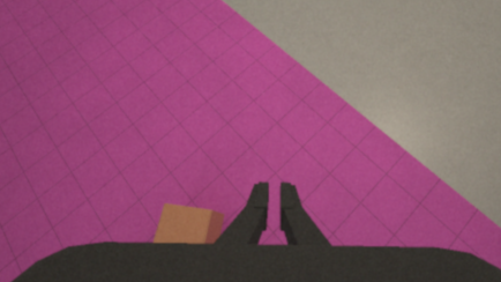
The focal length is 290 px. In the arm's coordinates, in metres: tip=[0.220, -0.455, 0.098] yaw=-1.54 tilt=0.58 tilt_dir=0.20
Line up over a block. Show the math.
Block: pixel (188, 224)
Spot straight below the gripper: (283, 206)
Gap right in the picture ≈ -0.063 m
Gap up in the picture ≈ -0.016 m
Picture right, in the arm's axes = (cos(yaw), sin(yaw)) = (cos(-1.54), sin(-1.54)) = (0.031, -1.000)
Picture up, in the arm's axes = (-sin(yaw), cos(yaw)) = (1.000, 0.031)
Move = gap right * picture right + gap up * picture up = -0.063 * (0.031, -1.000) + (-0.016) * (1.000, 0.031) = (-0.018, 0.063) m
Goal = tip + move = (0.220, -0.455) + (-0.018, 0.063) = (0.202, -0.392) m
Distance to move = sqrt((-0.018)^2 + 0.063^2) = 0.066 m
Already lined up (within 0.02 m)? 0.066 >= 0.02, so no
